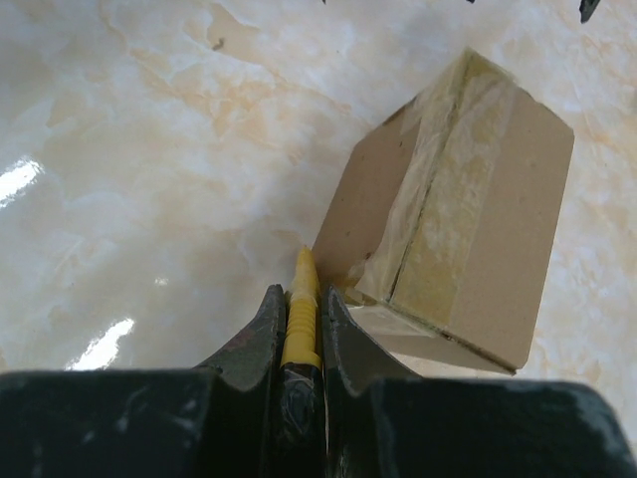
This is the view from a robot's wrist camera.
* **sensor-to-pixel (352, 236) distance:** 6.8 inches
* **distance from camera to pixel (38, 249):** 6.9 inches
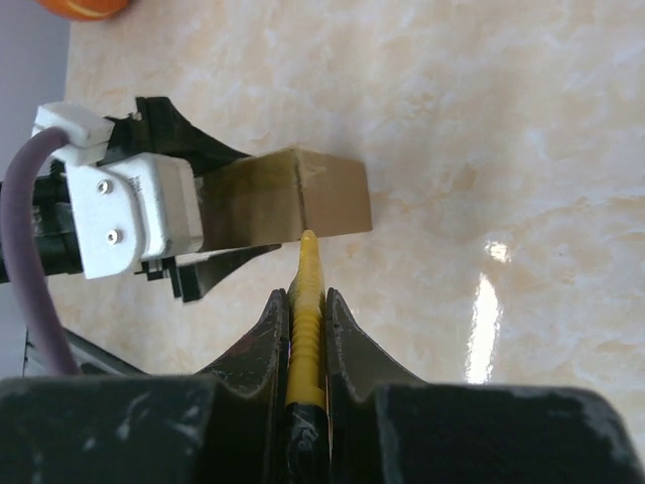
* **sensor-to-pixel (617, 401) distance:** 9.7 inches
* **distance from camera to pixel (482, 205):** 11.6 inches
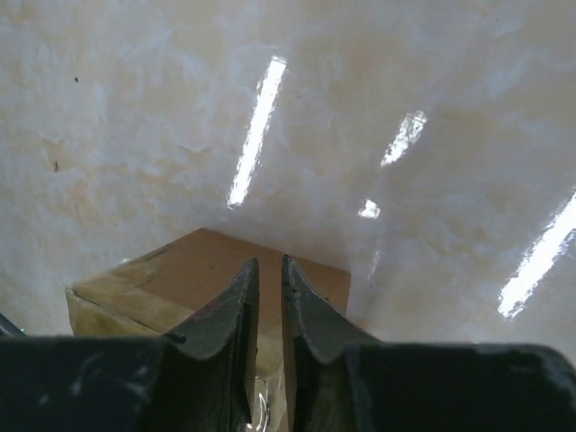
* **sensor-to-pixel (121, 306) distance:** 6.8 inches
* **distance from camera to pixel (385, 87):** 7.4 inches
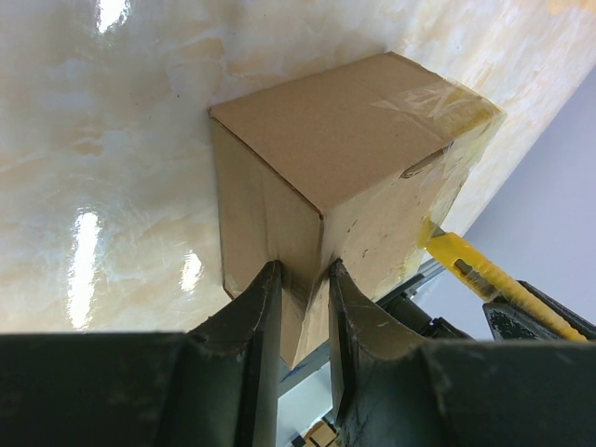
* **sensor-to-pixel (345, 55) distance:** 6.1 inches
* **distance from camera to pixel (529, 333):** 6.9 inches
